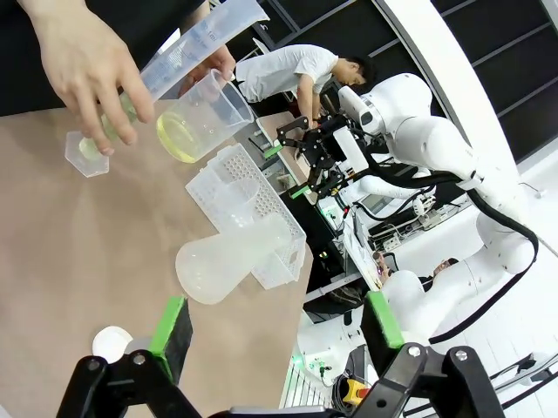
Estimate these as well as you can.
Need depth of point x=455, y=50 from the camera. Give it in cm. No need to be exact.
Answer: approx. 335 centimeters
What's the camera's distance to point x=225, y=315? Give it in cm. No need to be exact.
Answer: approx. 48 centimeters
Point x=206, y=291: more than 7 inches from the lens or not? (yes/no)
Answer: yes
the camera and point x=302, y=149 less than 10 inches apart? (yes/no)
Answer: no
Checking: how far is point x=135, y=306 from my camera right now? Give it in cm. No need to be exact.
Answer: approx. 34 centimeters
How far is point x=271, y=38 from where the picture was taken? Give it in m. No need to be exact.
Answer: approx. 3.96 meters
